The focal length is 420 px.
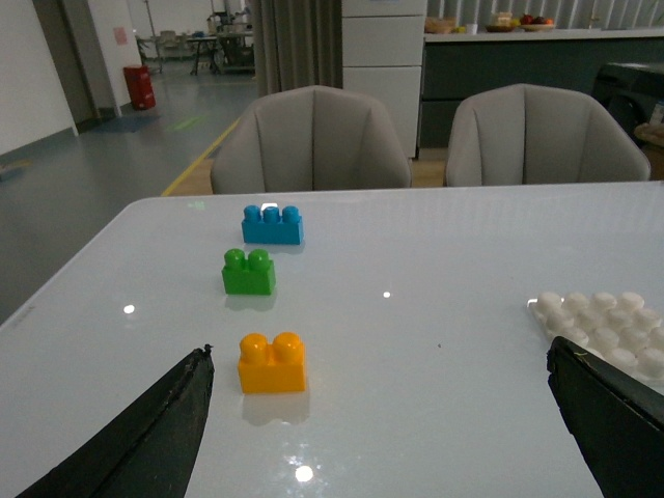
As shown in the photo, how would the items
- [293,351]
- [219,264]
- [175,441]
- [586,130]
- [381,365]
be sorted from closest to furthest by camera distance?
[175,441] → [293,351] → [381,365] → [219,264] → [586,130]

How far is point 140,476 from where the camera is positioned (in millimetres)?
69

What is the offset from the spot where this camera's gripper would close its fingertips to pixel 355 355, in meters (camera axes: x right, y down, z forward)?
(0.017, 0.090, 0.359)

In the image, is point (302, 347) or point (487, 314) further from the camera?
point (487, 314)

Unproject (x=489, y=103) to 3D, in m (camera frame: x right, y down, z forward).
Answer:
(0.362, -0.349, 0.949)

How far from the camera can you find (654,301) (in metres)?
0.520

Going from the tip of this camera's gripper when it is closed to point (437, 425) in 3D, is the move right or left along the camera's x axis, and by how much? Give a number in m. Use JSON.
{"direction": "right", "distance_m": 0.088}

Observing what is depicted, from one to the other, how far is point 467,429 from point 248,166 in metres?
0.801

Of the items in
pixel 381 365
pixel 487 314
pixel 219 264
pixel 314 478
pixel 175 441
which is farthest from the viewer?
pixel 219 264

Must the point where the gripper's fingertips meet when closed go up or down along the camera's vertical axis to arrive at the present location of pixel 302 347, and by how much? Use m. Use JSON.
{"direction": "down", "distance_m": 0.068}

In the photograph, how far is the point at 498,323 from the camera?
0.497 meters

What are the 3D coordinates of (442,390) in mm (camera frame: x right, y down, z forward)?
(111, 136, 415)

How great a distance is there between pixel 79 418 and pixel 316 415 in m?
0.233

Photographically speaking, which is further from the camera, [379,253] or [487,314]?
[379,253]

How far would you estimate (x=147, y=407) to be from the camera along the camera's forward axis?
77 mm

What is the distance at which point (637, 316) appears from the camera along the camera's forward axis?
45.7cm

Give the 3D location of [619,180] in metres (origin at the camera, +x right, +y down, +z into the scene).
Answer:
(0.653, -0.170, 0.929)

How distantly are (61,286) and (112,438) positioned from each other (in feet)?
2.134

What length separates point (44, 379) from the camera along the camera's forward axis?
45.0cm

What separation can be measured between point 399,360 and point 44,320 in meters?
0.464

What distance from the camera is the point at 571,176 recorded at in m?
0.970

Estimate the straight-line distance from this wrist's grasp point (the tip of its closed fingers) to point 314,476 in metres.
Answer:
0.290

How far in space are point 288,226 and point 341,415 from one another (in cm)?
34.7

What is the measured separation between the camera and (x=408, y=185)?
3.132ft

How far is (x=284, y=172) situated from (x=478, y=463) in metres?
0.810

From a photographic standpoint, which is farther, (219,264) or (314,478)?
(219,264)

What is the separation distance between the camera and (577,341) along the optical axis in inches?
17.15
